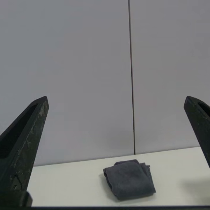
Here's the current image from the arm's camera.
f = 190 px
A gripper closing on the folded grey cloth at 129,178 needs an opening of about 12 cm.
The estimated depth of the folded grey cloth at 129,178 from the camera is 46 cm.
